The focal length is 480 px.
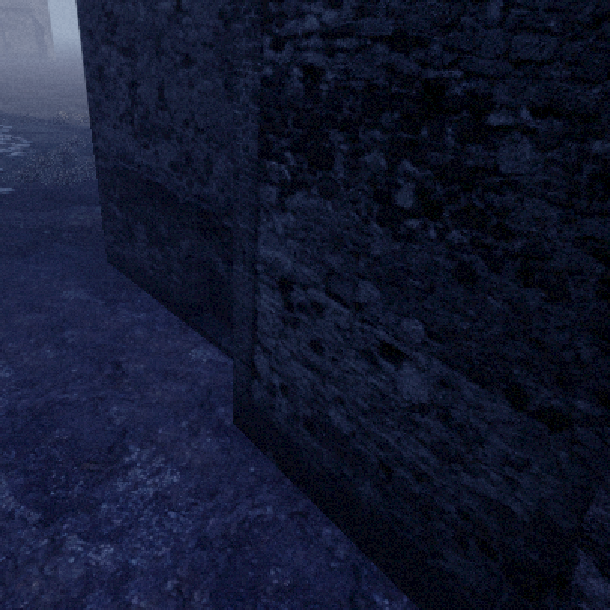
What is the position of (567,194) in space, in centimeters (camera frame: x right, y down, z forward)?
(145, -61, 255)

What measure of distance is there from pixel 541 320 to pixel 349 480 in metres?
2.77

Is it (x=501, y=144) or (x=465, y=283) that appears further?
(x=465, y=283)

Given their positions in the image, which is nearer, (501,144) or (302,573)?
(501,144)

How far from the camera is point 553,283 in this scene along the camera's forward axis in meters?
2.74

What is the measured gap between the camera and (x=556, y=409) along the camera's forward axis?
9.69 ft

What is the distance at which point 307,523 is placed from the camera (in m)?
5.30

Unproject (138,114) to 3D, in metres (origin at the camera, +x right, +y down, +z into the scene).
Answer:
(-2.66, -3.09, 7.76)

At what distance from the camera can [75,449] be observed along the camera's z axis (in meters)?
6.05

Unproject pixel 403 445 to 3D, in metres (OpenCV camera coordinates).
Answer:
(0.85, 1.19, 4.12)

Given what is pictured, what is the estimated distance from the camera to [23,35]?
7280 cm

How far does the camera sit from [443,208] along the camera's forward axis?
3.17 meters

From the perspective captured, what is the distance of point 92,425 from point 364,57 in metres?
5.51

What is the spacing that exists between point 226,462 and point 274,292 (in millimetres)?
2353

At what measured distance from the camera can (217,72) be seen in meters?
5.89

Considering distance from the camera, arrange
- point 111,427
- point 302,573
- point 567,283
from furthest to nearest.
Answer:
1. point 111,427
2. point 302,573
3. point 567,283

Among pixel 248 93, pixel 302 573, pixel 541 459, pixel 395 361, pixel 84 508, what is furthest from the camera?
pixel 84 508

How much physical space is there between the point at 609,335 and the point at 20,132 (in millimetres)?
26725

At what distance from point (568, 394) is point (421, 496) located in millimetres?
1762

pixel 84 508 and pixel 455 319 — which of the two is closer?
pixel 455 319

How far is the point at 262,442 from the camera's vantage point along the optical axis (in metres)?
6.09

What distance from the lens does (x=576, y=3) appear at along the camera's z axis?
2.26 meters

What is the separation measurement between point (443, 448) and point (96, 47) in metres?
8.60
